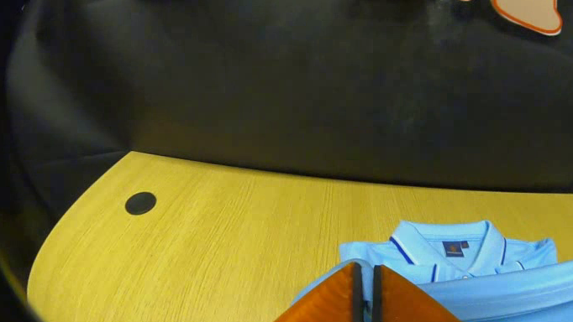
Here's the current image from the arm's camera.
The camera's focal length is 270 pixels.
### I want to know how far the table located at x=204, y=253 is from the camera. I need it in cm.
~28.5 cm

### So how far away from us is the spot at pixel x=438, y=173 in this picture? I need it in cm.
~37.0 cm

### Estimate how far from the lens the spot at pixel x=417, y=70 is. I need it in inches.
~11.0 in

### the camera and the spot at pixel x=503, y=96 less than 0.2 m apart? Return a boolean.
false

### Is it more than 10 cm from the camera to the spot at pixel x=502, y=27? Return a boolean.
true

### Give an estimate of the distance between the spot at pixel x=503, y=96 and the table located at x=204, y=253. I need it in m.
~0.451 m

